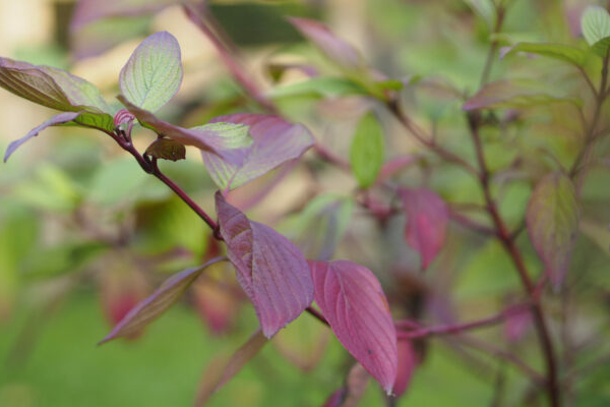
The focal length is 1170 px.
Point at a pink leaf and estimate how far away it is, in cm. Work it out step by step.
Pixel: (265, 268)
Opposite edges: (218, 191), (295, 317)
Size in the image = sqrt((295 - 218)^2 + (317 - 191)^2) = 148 px
Physical size ≈ 5.9 cm
Depth = focal length * physical size / size in the image = 1170 * 5.9 / 148 = 46.6 cm
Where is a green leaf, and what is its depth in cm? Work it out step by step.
Pixel: (553, 223)
Opposite edges: (553, 173), (556, 290)
Size in the image = sqrt((556 - 553)^2 + (290 - 173)^2) = 117 px
Physical size ≈ 5.3 cm
Depth = focal length * physical size / size in the image = 1170 * 5.3 / 117 = 53.0 cm
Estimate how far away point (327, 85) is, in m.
0.609
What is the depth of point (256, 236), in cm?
47.8
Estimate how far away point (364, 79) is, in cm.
60.1
